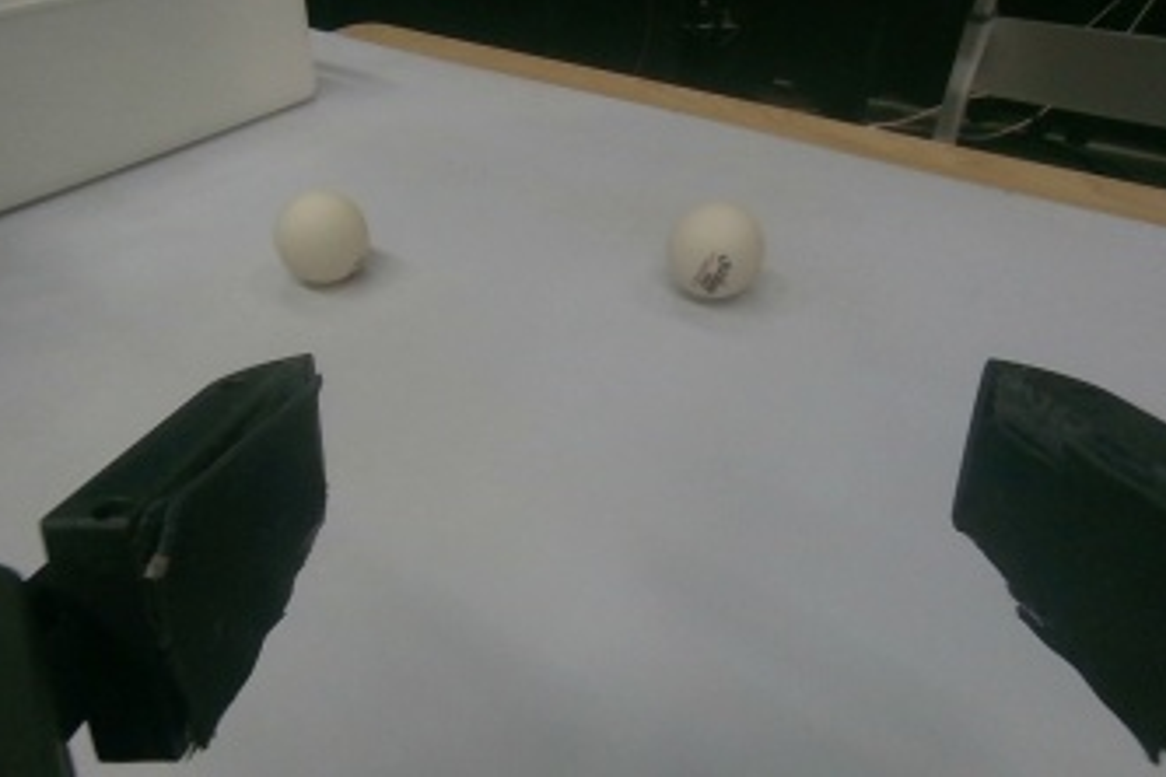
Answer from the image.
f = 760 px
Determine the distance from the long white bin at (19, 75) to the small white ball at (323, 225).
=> approximately 19.6 centimetres
